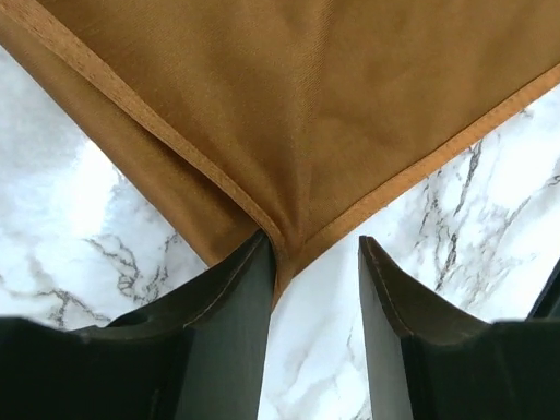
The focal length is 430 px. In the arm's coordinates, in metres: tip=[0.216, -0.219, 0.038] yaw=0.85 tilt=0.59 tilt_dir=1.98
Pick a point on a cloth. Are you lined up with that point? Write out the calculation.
Cloth: pixel (275, 76)
Where the gripper would land: (303, 224)
Error right in the picture ≈ -0.008 m
Error up in the picture ≈ 0.056 m
Picture right, in the arm's axes = (cos(yaw), sin(yaw)) = (cos(0.85), sin(0.85)) = (0.660, 0.751)
Picture up, in the arm's axes = (-sin(yaw), cos(yaw)) = (-0.751, 0.660)
Move = error right × picture right + error up × picture up = -0.008 × (0.660, 0.751) + 0.056 × (-0.751, 0.660) = (-0.047, 0.031) m
New position = tip + move = (0.216, -0.219) + (-0.047, 0.031) = (0.169, -0.188) m
Distance to move = √((-0.047)² + 0.031²) = 0.056 m
Lined up (within 0.02 m)? 0.056 ≥ 0.02, so no
